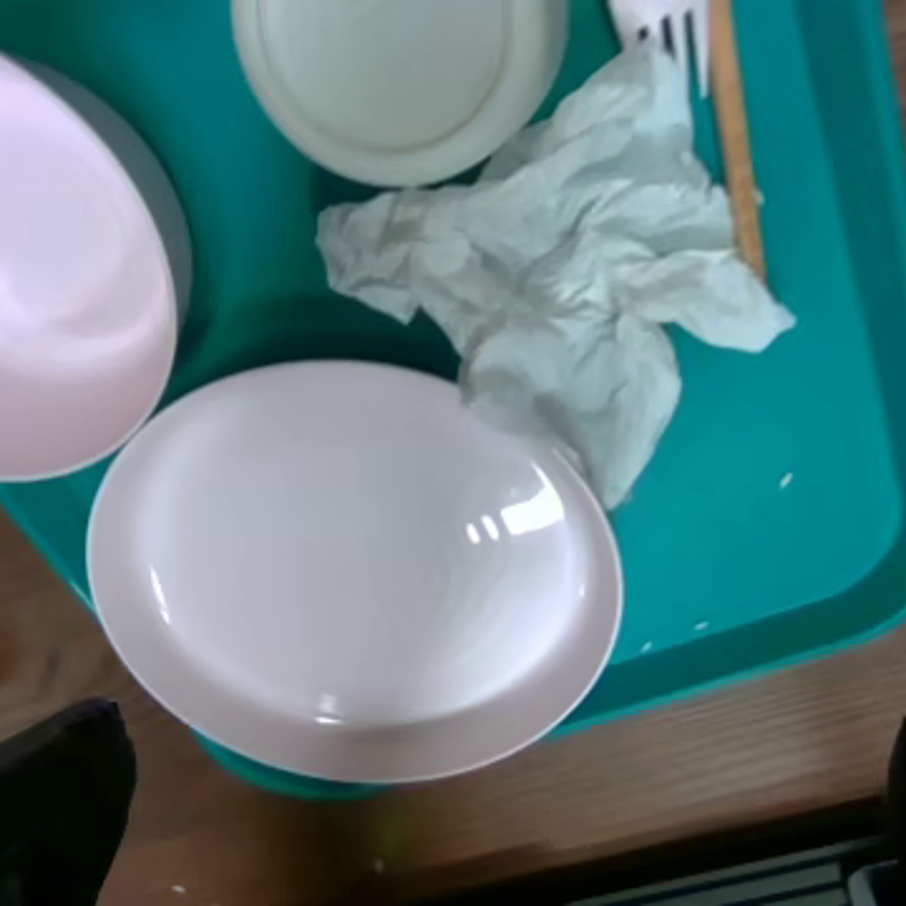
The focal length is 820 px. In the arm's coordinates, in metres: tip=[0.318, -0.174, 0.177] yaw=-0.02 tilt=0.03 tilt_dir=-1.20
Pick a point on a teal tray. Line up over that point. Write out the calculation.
Teal tray: at (788, 519)
Spot straight below the gripper: (506, 324)
Error right in the picture: about 0.104 m
Error up in the picture: about -0.084 m
Picture right, in the arm's axes = (cos(yaw), sin(yaw)) = (cos(-0.02), sin(-0.02)) = (1.000, -0.020)
Picture up, in the arm's axes = (-sin(yaw), cos(yaw)) = (0.020, 1.000)
Move = error right * picture right + error up * picture up = 0.104 * (1.000, -0.020) + (-0.084) * (0.020, 1.000) = (0.102, -0.086) m
Target = tip + move = (0.318, -0.174) + (0.102, -0.086) = (0.420, -0.260) m
Distance to move = sqrt(0.102^2 + (-0.086)^2) = 0.133 m
Lined up before moving (within 0.02 m)? 0.133 >= 0.02, so no
